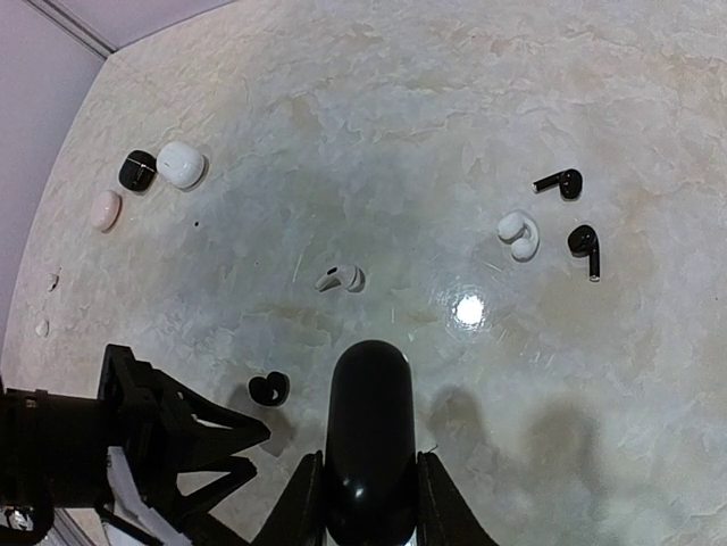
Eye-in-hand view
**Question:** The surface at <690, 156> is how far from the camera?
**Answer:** Roughly 18.7 cm.

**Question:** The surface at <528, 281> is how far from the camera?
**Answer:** Roughly 21.2 cm.

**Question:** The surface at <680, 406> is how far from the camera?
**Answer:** Roughly 16.0 cm.

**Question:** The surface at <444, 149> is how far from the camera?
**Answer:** Roughly 25.3 cm.

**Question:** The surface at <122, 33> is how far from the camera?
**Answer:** Roughly 54.0 cm.

